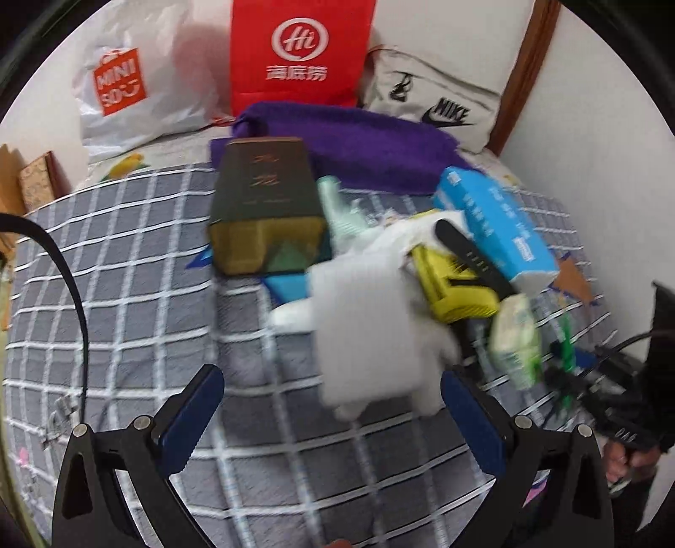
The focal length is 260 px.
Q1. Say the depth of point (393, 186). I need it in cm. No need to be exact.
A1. 28 cm.

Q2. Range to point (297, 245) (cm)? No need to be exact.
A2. 18 cm.

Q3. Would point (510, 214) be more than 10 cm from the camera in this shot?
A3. Yes.

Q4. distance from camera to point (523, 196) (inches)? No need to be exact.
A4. 14 in.

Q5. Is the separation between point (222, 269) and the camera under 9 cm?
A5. No.

